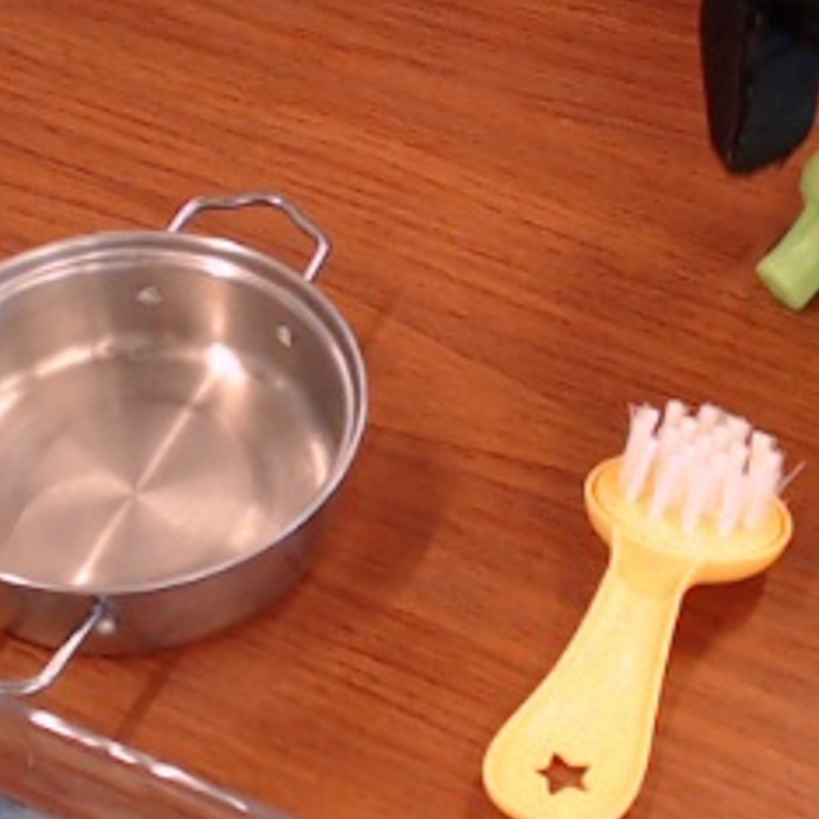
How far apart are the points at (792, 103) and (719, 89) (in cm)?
2.0
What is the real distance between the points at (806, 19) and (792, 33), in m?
0.006
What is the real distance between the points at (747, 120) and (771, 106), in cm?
0.8
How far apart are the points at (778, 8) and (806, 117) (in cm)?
3.8
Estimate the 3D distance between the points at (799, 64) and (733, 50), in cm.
2.1
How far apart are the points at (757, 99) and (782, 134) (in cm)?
1.7
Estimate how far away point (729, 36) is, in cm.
45.8
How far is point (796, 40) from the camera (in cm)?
47.1
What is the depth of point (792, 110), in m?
0.480
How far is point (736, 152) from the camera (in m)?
0.477
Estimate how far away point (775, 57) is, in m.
0.468
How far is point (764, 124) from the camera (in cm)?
47.6
